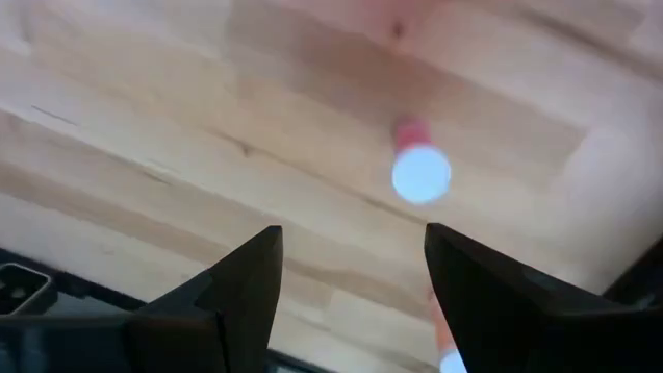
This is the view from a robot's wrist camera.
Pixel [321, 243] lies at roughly 25.3 cm from the camera.
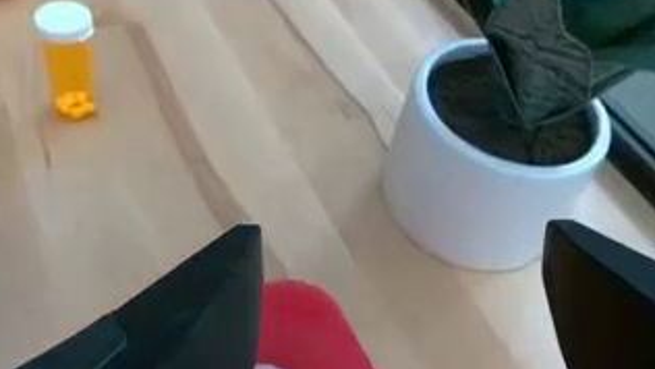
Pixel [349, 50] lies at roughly 43.6 cm from the camera.
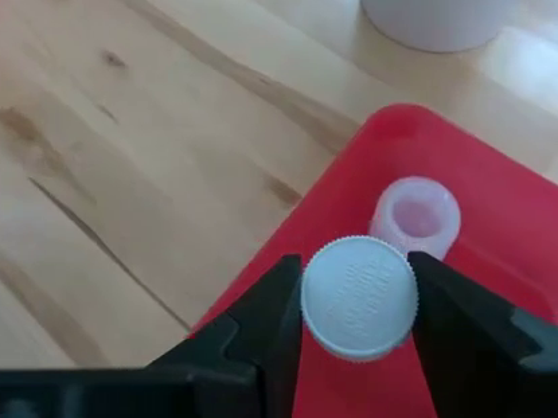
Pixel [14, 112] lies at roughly 27.4 cm from the camera.
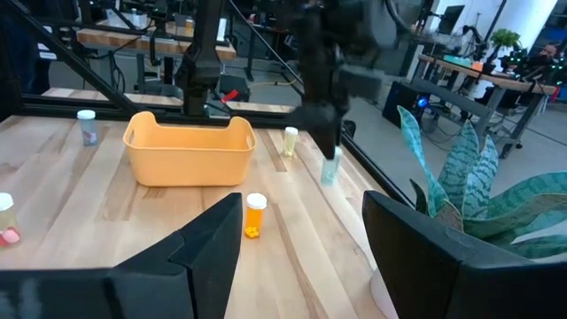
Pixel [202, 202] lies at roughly 44.6 cm from the camera.
